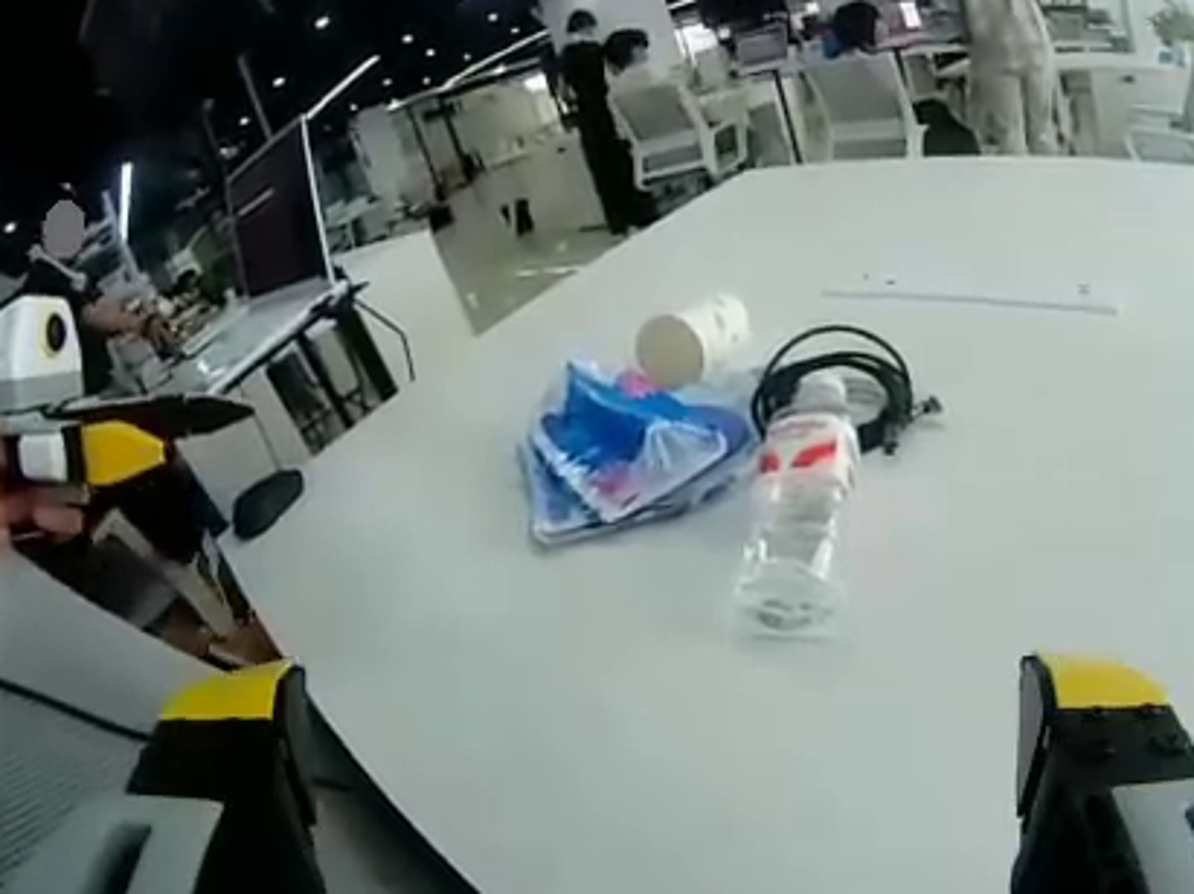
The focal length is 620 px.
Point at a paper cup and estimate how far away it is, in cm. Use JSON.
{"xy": [687, 343], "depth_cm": 48.0}
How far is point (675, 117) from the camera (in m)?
2.904
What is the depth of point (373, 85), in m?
4.600
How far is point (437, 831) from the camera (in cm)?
22.6
